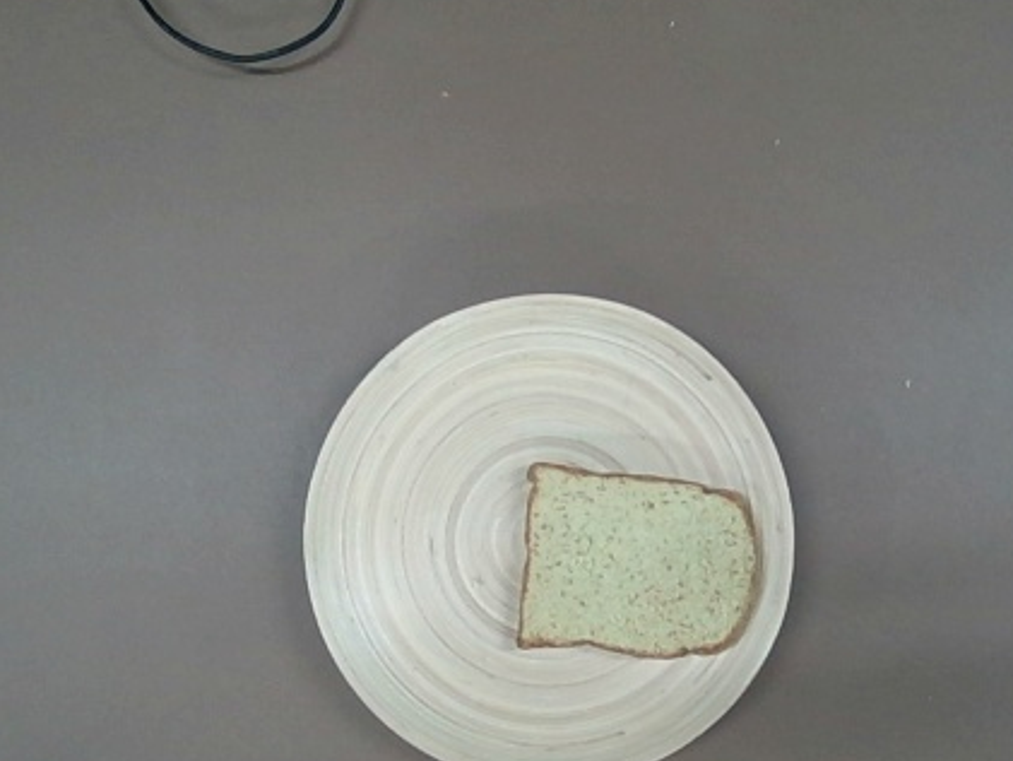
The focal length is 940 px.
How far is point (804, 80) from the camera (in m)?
0.608
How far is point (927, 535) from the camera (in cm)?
61.4
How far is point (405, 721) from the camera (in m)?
0.593
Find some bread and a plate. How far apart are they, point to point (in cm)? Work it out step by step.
Bread: at (638, 562), depth ≈ 57.7 cm
Plate: at (417, 531), depth ≈ 59.9 cm
Difference in the image plane ≈ 14.1 cm
Depth difference = 59.9 − 57.7 = 2.2 cm
Total distance = √(difference in the image plane² + depth difference²) = √(14.1² + 2.2²) = 14.3 cm
